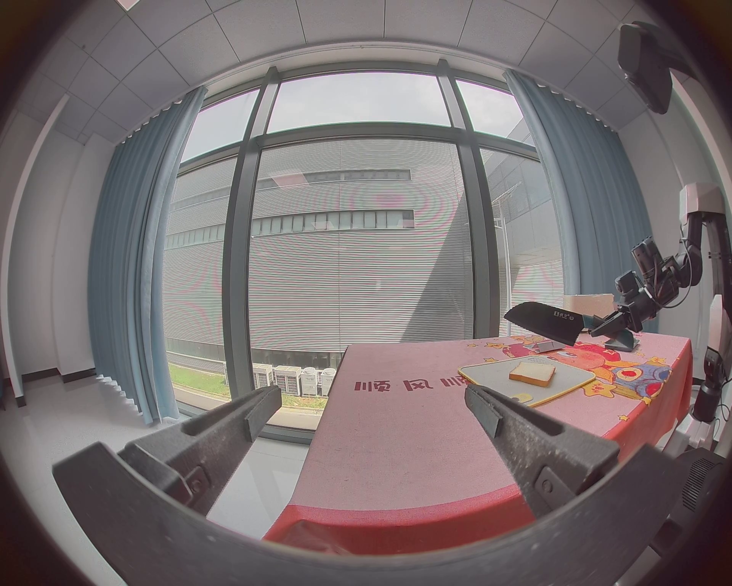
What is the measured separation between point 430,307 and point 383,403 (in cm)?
83.0

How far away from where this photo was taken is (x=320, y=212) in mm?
1073

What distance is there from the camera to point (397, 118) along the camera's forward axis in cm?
110.7

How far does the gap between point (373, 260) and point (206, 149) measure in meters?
1.55

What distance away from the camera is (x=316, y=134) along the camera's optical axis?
1.05 m

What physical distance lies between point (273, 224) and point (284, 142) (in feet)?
1.94

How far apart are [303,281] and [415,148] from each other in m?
1.08

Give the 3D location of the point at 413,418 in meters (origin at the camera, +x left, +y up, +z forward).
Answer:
(-0.069, -0.182, 0.259)

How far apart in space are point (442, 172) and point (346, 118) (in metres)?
0.78

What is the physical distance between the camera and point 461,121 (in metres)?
0.98

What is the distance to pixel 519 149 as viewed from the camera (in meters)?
1.01

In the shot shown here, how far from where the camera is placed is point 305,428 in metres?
0.97

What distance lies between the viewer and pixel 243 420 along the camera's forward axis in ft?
0.21

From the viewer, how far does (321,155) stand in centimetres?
108.2

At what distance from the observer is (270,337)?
3.504 ft

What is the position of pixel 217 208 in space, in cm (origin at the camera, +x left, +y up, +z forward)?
(94.8, 54.7, 103.7)

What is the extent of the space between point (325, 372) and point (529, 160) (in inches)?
79.43

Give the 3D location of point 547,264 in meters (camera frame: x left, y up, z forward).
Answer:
(-1.191, 0.195, 1.022)
